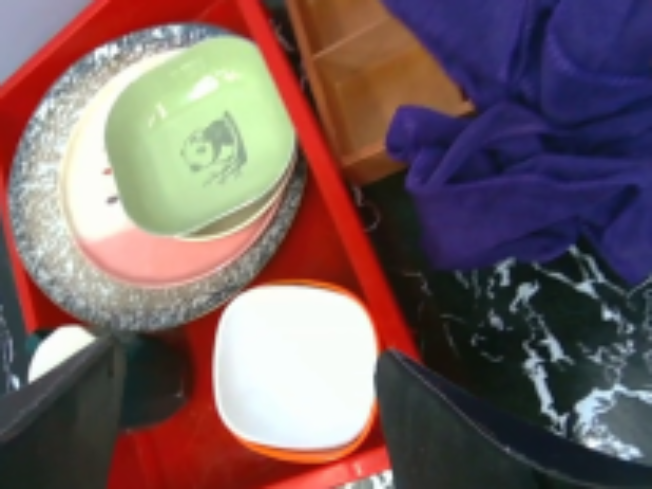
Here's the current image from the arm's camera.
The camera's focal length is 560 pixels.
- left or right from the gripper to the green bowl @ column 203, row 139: left
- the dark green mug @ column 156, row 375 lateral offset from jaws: left: 2.7 in
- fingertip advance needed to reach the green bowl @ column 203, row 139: 11.8 in
